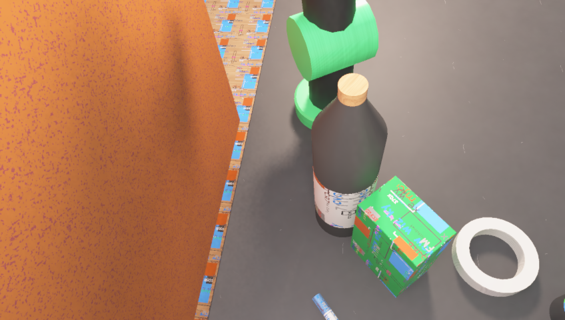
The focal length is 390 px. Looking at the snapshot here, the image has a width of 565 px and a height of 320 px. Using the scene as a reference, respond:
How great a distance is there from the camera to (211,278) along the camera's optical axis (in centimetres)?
129.2

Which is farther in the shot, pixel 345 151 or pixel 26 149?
pixel 26 149

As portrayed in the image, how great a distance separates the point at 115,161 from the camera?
744mm

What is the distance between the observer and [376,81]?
2.617 ft

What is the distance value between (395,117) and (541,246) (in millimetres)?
316

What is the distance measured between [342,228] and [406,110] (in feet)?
0.95

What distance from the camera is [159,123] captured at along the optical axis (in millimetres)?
913

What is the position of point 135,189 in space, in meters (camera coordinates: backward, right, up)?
(-0.824, -0.308, -0.061)

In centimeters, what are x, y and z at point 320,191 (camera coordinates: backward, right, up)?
(-53.7, 5.1, -4.3)

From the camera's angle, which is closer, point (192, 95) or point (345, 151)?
point (345, 151)

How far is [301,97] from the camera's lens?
29.50 inches

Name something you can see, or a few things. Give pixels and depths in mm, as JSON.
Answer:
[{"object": "battery", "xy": [324, 307], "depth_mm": 567}, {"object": "box", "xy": [398, 235], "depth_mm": 466}, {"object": "bottle", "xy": [346, 155], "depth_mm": 432}]

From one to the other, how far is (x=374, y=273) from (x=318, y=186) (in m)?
0.18

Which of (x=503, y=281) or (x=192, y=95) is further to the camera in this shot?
(x=192, y=95)

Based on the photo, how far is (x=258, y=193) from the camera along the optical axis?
690 mm

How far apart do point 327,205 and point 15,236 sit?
0.42 metres

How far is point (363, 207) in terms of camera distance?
48.9 centimetres

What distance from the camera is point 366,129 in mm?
419
